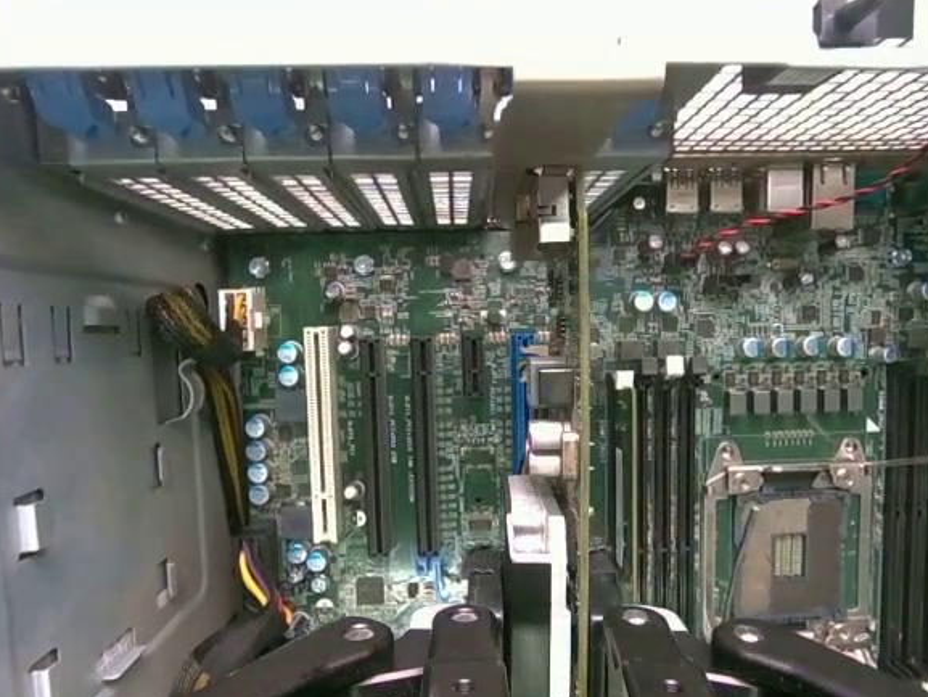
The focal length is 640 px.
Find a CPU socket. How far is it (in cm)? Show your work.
Position in the image: (782, 548)
Endpoints: (703, 537), (870, 534)
Apparent size = √((870 - 703)² + (537 - 534)²) = 167 px
Actual size ≈ 7.6 cm
Distance from the camera = focal length · actual size / apparent size = 640 · 7.6 / 167 = 29.1 cm
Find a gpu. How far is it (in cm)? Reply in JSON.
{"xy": [536, 548], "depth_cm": 12.4}
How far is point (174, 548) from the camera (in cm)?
21.2
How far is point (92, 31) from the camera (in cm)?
10.6
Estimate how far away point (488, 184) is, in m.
0.18
